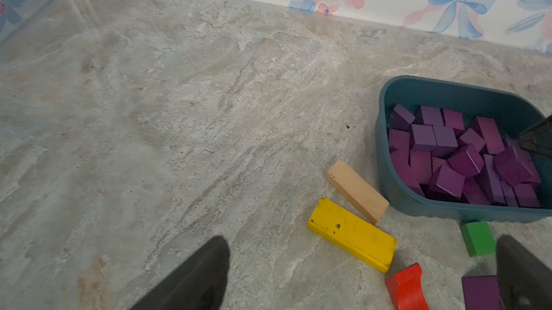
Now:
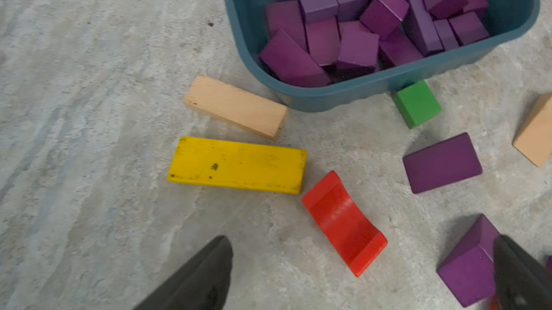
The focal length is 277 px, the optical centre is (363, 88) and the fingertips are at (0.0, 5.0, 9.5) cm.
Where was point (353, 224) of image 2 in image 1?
out of view
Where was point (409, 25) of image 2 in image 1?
[482, 177]
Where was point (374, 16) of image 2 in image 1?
[461, 162]
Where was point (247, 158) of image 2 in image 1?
[359, 229]
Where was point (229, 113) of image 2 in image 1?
[352, 191]
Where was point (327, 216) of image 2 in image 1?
[403, 299]
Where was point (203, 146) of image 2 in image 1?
[333, 208]
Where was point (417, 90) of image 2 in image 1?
[480, 228]
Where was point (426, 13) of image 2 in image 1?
[495, 172]
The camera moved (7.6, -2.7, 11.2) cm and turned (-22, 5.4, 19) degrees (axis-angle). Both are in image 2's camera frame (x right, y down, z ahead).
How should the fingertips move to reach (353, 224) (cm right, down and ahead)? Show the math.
Match in image 1: out of view, so can't triangulate
Depth: about 19.3 cm
Right of the camera: about -0.7 cm
Down from the camera: about 8.9 cm
Offset = (right, down, depth) - fingertips = (-0.7, 8.9, 19.3) - (0.0, 5.0, 9.5) = (-0.7, 3.9, 9.8) cm
If I closed now, would that point be between the fingertips? no
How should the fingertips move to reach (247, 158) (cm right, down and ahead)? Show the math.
Match in image 1: (359, 229)
Lens distortion: small
With the camera's turn undone = (359, 229) rotated by (22, -5.4, -19) degrees = (360, 112)
Parallax in x = 360 - 247 = 113 px
Pixels from centre = 360 - 363 = -3 px
Depth = (focal length * move right - pixels from centre * move ahead) / parallax = (277 * 7.6 - (-3) * 11.2) / 113 = (2105.2 - (-33.6)) / 113 = 2138.8 / 113 = 18.9 cm
Right of the camera: about -7.9 cm
Down from the camera: about 4.5 cm
Offset = (right, down, depth) - fingertips = (-7.9, 4.5, 18.9) - (0.0, 5.0, 9.5) = (-7.9, -0.5, 9.4) cm
If I closed now, would that point be between the fingertips? no
